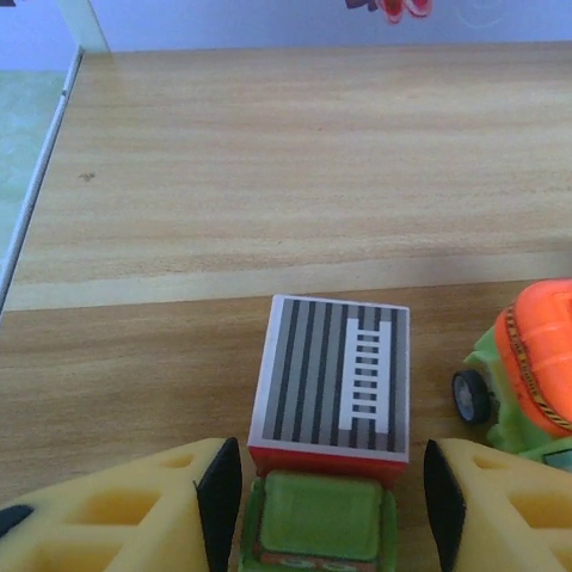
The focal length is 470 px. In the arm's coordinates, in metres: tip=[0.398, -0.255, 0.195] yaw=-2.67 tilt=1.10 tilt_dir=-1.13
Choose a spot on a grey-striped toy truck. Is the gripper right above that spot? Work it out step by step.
Grey-striped toy truck: pixel (331, 376)
Spot straight below the gripper: (333, 432)
Error right in the image ≈ -0.001 m
Error up in the image ≈ 0.005 m
Image right, in the arm's axes = (cos(yaw), sin(yaw)) = (cos(-2.67), sin(-2.67)) = (-0.891, -0.454)
Image up, in the arm's axes = (-sin(yaw), cos(yaw)) = (0.454, -0.891)
Move = error right * image right + error up * image up = -0.001 * (-0.891, -0.454) + 0.005 * (0.454, -0.891) = (0.003, -0.004) m
Goal = tip + move = (0.398, -0.255) + (0.003, -0.004) = (0.401, -0.259) m
Distance to move = sqrt(0.003^2 + (-0.004)^2) = 0.005 m
Lined up (within 0.02 m)? 0.005 < 0.02, so yes
